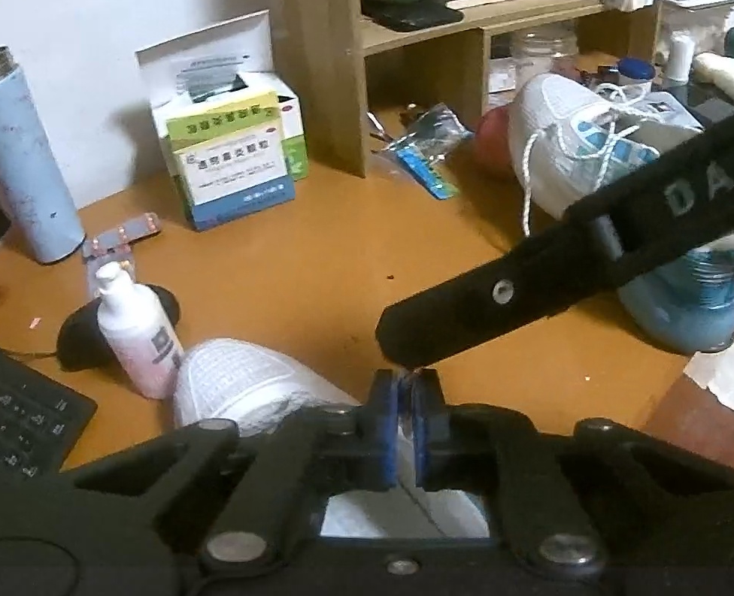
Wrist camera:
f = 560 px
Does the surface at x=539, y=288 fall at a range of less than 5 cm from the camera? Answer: No.
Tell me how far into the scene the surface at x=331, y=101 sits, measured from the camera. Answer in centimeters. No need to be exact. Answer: 54 cm.
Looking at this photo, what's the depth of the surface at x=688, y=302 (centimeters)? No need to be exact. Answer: 34 cm.
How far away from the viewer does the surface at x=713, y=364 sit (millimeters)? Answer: 1227 mm.
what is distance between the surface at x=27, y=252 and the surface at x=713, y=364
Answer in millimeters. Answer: 1446 mm.
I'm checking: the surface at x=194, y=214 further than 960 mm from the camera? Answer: No.
